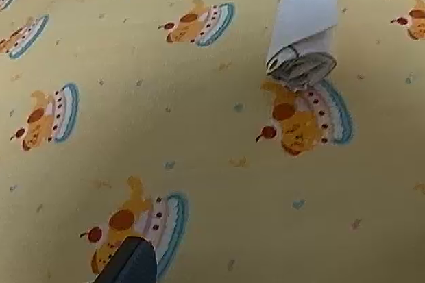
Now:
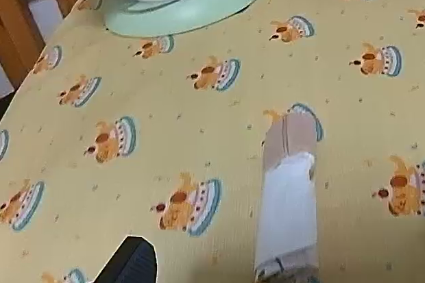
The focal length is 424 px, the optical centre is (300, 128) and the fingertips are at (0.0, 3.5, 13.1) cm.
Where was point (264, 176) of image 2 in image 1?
out of view
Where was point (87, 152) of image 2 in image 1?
out of view
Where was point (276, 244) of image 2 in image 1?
[292, 31]
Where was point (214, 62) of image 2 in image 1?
out of view
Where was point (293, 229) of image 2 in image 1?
[312, 19]
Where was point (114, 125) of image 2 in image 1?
out of view
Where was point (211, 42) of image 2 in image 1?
out of view
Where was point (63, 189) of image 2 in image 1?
[68, 19]
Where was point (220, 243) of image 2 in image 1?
[229, 52]
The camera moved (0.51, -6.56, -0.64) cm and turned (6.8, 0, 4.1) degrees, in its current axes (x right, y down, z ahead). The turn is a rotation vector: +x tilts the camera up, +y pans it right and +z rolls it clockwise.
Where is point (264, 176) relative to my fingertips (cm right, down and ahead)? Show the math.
In image 1: out of view, so can't triangulate
Estimated depth ~ 21.0 cm
Right of the camera = (x - centre x) * depth / focal length = (264 - 300) * 21.0 / 424 = -1.8 cm
Down from the camera = (y - centre y) * depth / focal length = (176 - 128) * 21.0 / 424 = 2.4 cm
Offset = (right, down, depth) - fingertips = (-1.8, 2.4, 21.0) - (0.0, 3.5, 13.1) = (-1.8, -1.1, 7.9) cm
Between the fingers? no
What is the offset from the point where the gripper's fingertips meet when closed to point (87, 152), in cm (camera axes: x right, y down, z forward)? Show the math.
In image 1: out of view, so can't triangulate
Estimated depth ~ 25.1 cm
Right of the camera ~ -13.9 cm
Down from the camera ~ 1.6 cm
Offset = (right, down, depth) - fingertips = (-13.9, 1.6, 25.1) - (0.0, 3.5, 13.1) = (-13.9, -1.9, 12.0) cm
Between the fingers? no
